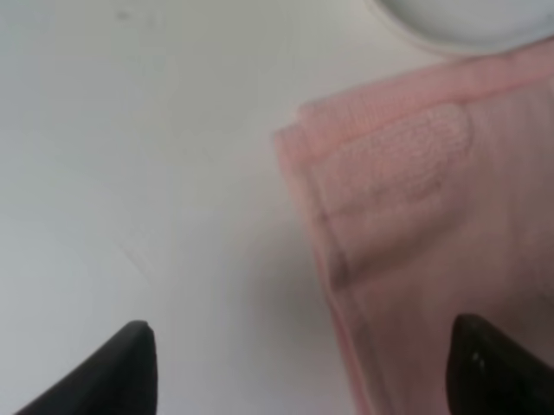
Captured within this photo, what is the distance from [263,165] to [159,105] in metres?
0.03

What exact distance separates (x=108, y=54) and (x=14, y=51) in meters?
0.03

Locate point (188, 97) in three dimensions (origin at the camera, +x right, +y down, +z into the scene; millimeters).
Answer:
(-24, -30, 145)

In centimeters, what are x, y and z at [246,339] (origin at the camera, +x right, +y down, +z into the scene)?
(-0.8, 3.8, 14.8)

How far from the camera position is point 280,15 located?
14.6 cm

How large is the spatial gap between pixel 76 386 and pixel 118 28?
0.328 feet

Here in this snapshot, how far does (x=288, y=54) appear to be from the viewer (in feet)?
0.48

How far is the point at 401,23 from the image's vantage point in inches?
5.87

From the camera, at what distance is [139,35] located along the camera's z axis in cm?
14.6

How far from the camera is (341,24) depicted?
146 mm

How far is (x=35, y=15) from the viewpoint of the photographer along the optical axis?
0.15m

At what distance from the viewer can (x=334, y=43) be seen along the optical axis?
0.481ft

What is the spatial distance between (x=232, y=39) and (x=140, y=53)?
26 mm

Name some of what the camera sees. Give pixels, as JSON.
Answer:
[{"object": "pink towel", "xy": [415, 217]}]

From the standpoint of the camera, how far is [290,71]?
0.15 m
